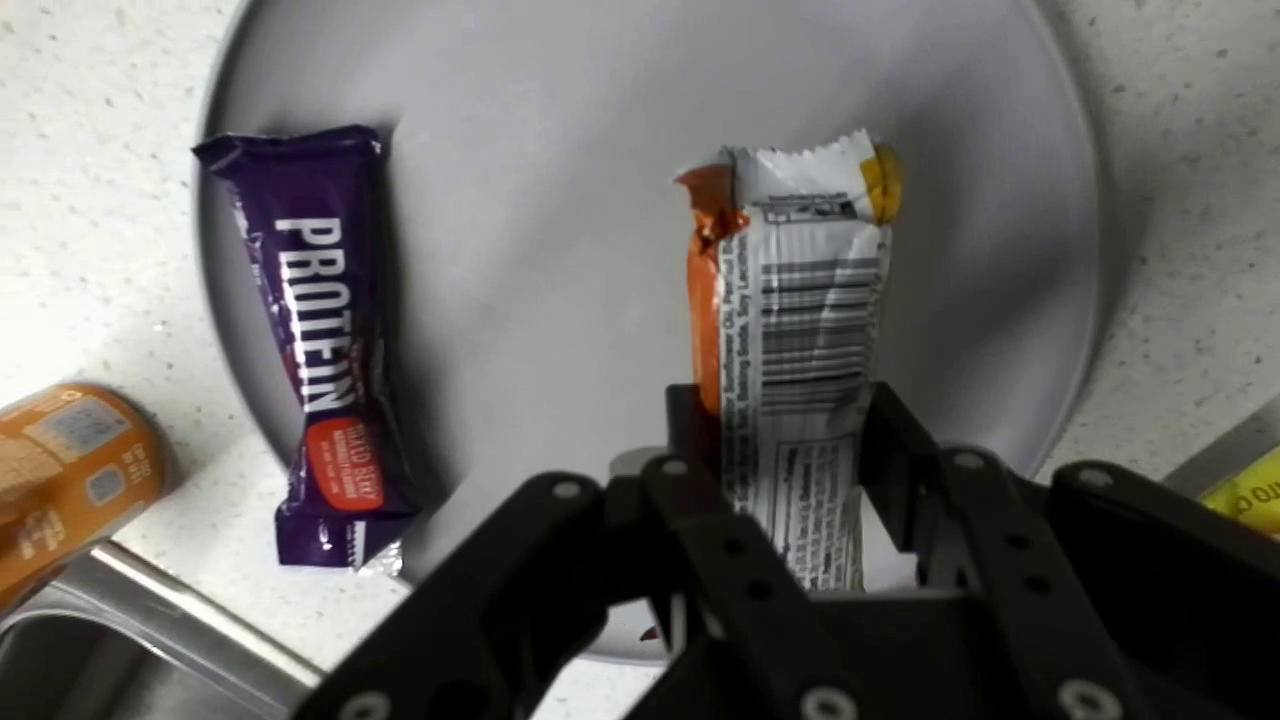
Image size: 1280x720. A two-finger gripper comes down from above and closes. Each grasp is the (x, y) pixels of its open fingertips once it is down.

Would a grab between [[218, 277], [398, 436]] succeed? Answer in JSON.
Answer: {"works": false, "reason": "too_narrow"}

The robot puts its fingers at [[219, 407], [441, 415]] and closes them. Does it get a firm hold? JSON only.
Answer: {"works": true}

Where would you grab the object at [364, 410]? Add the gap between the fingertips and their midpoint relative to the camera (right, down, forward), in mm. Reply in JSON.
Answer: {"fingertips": [[205, 356], [420, 361]], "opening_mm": 76, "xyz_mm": [-111, 2, 241]}

